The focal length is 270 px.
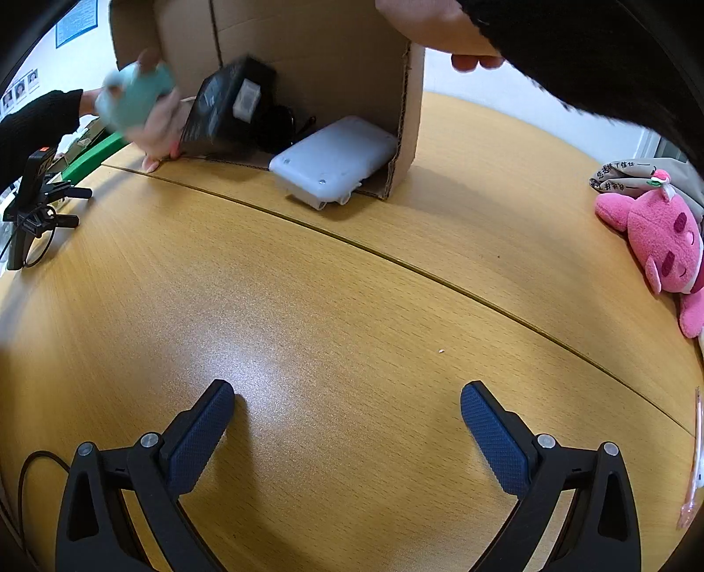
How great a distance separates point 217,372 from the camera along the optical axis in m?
0.116

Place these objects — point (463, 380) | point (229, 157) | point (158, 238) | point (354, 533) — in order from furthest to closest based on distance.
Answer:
point (229, 157) > point (158, 238) > point (463, 380) > point (354, 533)

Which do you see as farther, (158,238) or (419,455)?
(158,238)

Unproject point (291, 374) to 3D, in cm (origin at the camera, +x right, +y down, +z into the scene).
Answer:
(-2.6, 3.0, 11.7)

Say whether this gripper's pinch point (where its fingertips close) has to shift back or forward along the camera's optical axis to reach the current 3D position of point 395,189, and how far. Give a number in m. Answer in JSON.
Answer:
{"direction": "forward", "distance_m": 0.076}

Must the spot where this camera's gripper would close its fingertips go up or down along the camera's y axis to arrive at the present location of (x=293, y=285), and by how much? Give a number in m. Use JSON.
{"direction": "up", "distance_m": 0.048}

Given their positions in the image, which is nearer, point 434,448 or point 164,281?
point 434,448

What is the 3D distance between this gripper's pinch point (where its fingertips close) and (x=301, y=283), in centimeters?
5.9

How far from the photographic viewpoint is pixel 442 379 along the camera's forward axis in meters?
0.115

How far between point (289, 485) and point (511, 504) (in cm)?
9.7

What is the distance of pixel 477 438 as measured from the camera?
0.090 m

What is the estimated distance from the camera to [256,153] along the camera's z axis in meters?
0.249

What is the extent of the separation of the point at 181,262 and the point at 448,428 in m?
0.186

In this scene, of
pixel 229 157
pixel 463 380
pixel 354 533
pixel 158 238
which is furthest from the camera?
pixel 229 157

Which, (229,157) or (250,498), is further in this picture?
(229,157)

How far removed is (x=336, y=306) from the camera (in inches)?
5.47

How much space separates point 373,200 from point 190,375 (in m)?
0.172

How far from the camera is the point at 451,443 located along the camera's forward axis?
0.322ft

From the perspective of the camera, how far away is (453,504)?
8.2cm

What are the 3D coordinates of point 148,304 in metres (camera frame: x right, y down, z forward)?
(-0.127, -0.002, 0.138)

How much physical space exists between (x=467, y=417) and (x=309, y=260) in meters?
0.119

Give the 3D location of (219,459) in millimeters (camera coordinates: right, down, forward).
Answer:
(-55, 65, 93)

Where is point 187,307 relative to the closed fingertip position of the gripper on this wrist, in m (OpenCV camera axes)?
(-0.095, -0.036, 0.008)

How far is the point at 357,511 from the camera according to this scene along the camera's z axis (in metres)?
0.083

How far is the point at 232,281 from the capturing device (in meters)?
0.147

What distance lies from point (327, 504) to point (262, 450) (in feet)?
0.113
